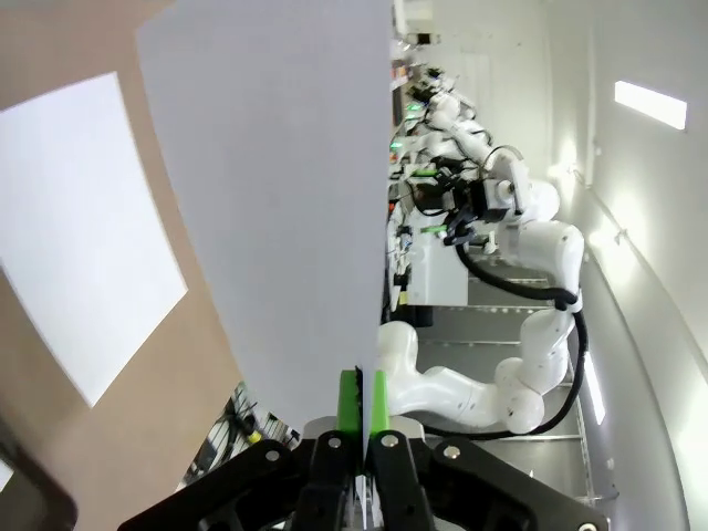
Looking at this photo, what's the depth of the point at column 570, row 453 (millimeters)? Its depth is about 3072 mm.
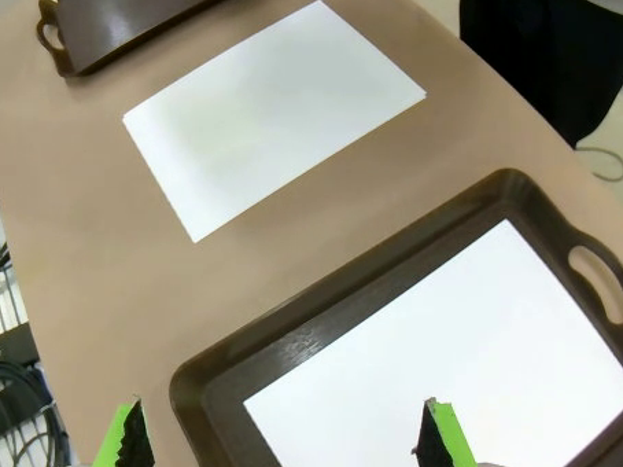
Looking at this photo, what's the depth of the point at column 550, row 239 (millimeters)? Its depth is about 434 mm.
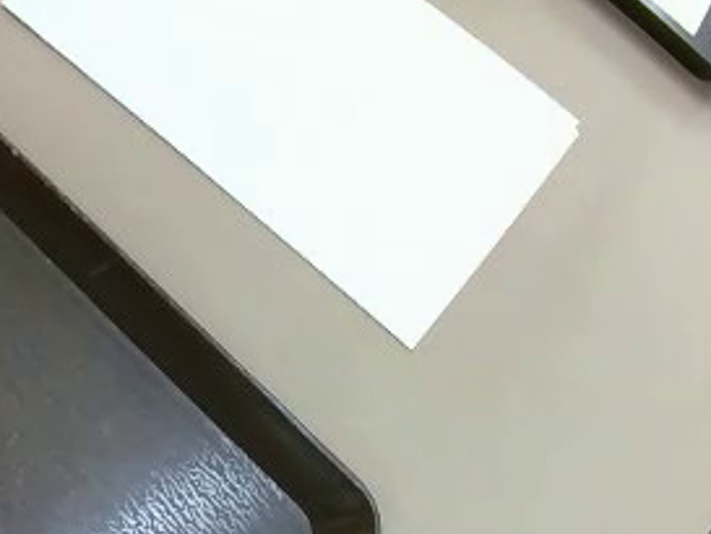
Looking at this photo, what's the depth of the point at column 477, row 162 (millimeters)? Its depth is about 562 mm.
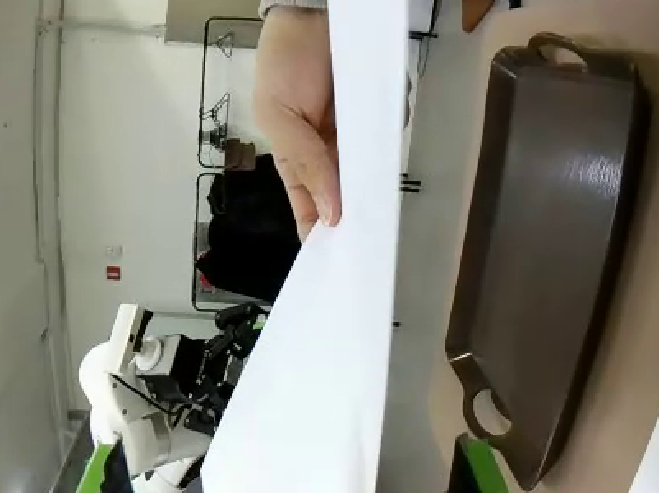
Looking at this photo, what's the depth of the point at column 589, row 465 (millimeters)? Its depth is about 445 mm.
